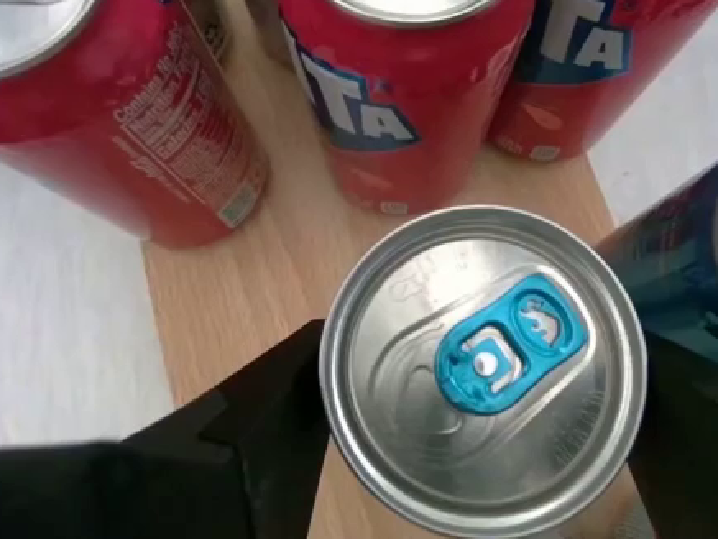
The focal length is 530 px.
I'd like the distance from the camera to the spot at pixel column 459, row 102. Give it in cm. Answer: 13.4
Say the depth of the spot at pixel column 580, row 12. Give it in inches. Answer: 5.1
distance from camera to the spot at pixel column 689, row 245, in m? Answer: 0.090
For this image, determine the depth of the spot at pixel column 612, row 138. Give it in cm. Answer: 27.1
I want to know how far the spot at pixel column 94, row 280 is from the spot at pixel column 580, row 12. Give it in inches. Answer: 9.5
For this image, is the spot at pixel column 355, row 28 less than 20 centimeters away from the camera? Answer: yes
